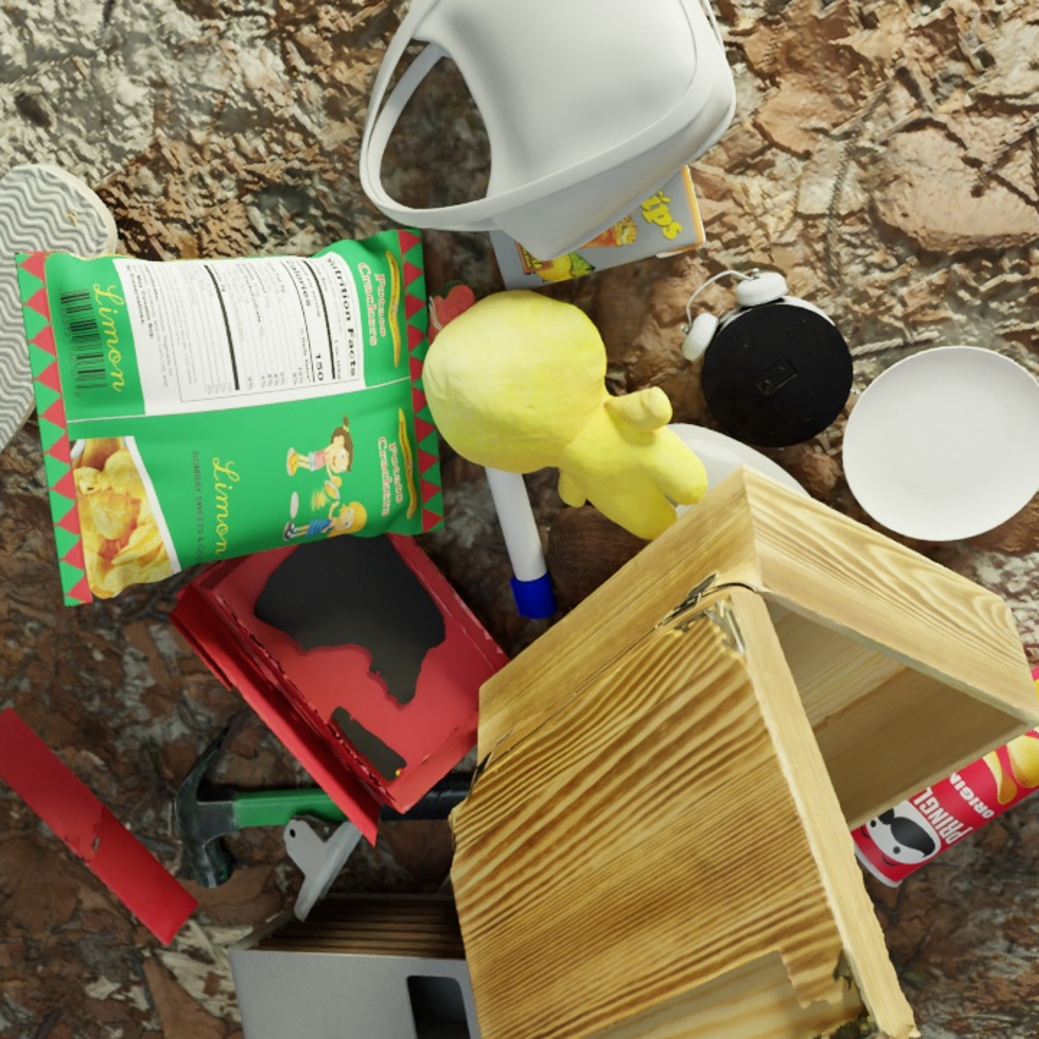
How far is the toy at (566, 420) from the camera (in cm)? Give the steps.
Endpoints: (426, 353), (708, 481)
Physical span ≈ 19.2 cm
Span in the image = √((708 - 426)² + (481 - 353)²) = 310 px
Focal length ≈ 1320 px
Depth = focal length · physical span / span in the image = 1320 · 19.2 / 310 = 81.8 cm
